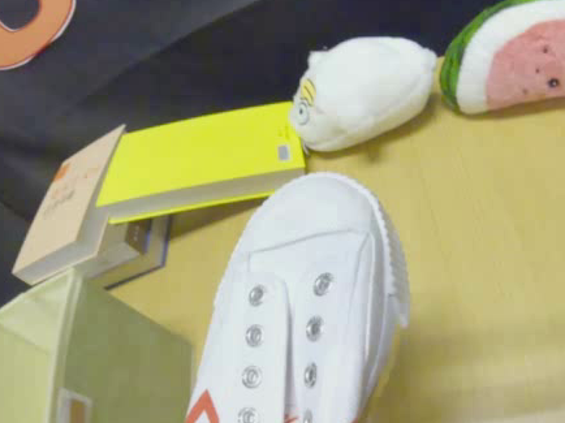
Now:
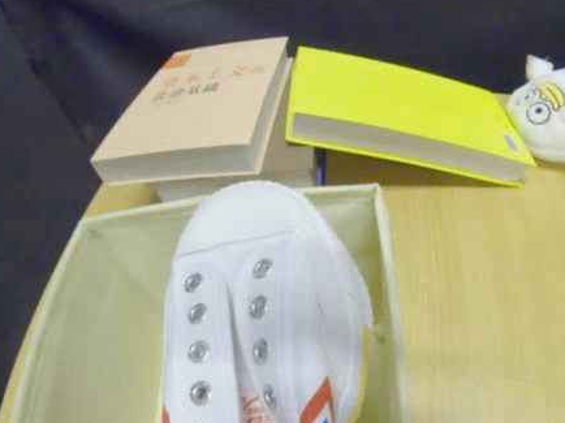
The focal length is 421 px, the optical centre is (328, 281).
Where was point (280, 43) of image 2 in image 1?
[116, 134]
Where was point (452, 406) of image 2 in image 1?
hidden
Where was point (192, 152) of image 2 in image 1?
[55, 254]
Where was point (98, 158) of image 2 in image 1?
[15, 270]
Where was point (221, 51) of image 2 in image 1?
[83, 156]
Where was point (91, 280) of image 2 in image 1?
[6, 350]
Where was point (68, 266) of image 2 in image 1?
out of view
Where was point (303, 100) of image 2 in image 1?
[108, 192]
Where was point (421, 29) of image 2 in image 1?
[236, 63]
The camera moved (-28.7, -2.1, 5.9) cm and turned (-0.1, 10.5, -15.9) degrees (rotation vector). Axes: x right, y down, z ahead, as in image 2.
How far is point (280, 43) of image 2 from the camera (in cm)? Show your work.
Match in image 1: (116, 134)
Lens distortion: too large to triangulate
Estimated depth ≈ 43.8 cm
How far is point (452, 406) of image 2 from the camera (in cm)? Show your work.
Match in image 1: hidden, so can't triangulate
Estimated depth ≈ 30.1 cm
